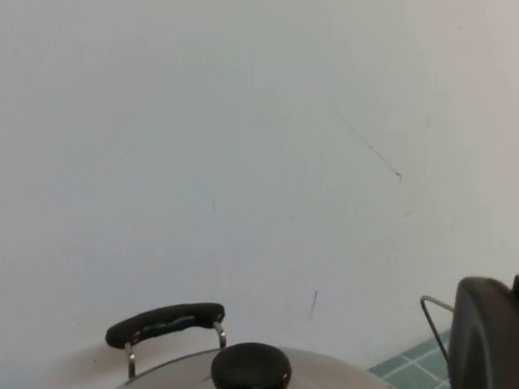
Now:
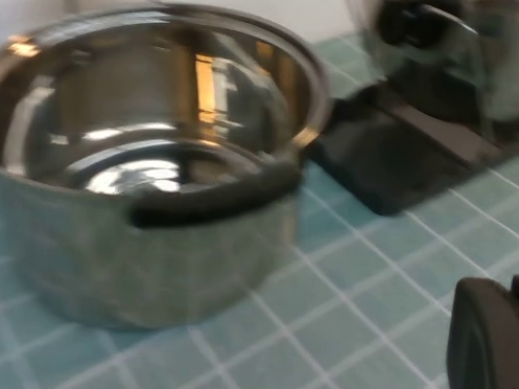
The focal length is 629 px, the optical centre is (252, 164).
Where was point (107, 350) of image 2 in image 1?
out of view
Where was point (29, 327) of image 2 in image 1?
out of view
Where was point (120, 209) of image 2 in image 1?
out of view
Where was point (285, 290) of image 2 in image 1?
out of view
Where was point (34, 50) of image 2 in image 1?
out of view
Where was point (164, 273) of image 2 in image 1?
out of view
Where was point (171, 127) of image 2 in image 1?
out of view
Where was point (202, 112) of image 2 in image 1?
out of view
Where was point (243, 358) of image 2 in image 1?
out of view
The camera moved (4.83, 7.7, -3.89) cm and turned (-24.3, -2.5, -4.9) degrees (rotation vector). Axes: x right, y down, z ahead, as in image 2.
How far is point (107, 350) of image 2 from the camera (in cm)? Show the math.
Same point in image 1: out of view, so can't triangulate
Estimated depth ≈ 40.0 cm
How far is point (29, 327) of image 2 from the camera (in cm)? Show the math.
Same point in image 1: out of view, so can't triangulate
Estimated depth ≈ 41.3 cm
